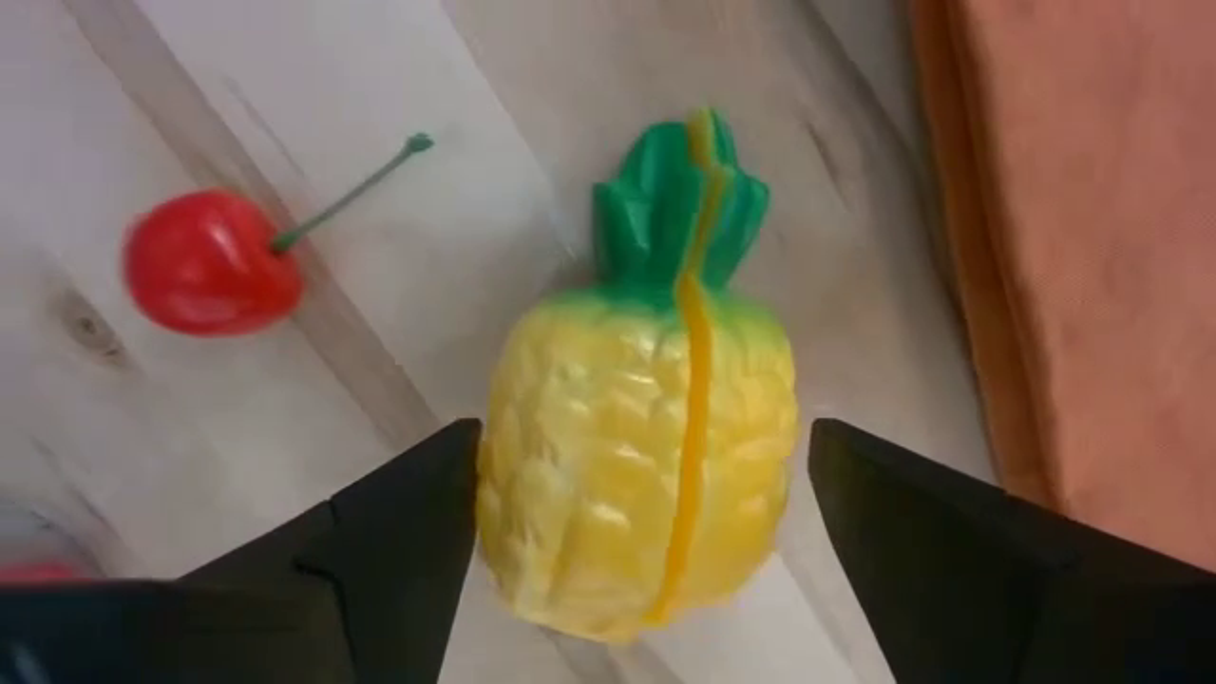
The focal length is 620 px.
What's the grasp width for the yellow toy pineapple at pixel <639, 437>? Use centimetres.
Just about 4.3 cm.
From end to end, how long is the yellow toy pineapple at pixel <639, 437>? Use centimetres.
My estimate is 7.9 cm.
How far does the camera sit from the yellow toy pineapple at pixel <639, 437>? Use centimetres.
Somewhere near 8.1 cm.
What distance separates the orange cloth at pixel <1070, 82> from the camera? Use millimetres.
Approximately 94 mm.
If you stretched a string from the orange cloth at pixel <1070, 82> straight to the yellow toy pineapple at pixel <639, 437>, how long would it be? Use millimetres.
Around 86 mm.
